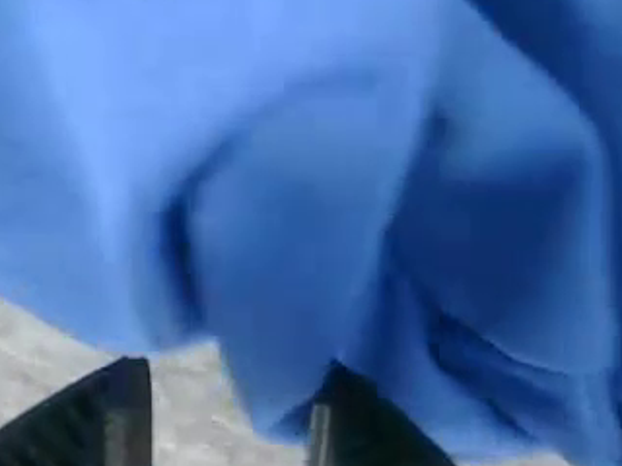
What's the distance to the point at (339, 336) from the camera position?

119 mm

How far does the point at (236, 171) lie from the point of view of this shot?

103 mm

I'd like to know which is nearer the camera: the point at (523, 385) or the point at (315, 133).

the point at (315, 133)

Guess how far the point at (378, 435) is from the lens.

113 mm

